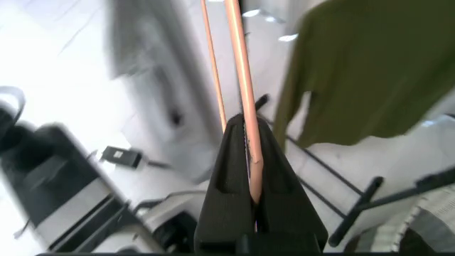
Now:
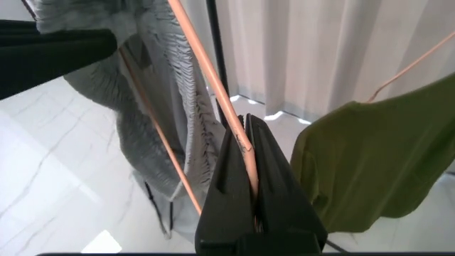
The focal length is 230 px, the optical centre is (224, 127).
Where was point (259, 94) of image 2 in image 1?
[280, 11]
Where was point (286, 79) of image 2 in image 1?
out of view
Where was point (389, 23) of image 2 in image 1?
out of view
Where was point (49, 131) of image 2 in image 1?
[61, 27]
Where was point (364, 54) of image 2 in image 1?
out of view
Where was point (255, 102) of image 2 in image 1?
[274, 20]
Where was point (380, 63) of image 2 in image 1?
out of view
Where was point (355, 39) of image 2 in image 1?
out of view
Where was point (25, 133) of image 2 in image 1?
[38, 26]
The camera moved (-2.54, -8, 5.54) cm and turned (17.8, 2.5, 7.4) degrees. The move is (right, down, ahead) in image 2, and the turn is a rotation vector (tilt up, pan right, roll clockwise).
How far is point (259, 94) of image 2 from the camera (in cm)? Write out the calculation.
In image 1: (280, 11)
Lens distortion: small
With the camera's turn undone = (280, 11) rotated by (-17.8, -2.5, -7.4) degrees = (255, 86)
Disparity in y = 86 - 94 = -8 px, too small to triangulate
Depth by eye ≈ 173.8 cm
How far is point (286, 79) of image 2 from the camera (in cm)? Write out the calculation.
In image 1: out of view, so can't triangulate
Depth by eye ≈ 148.8 cm
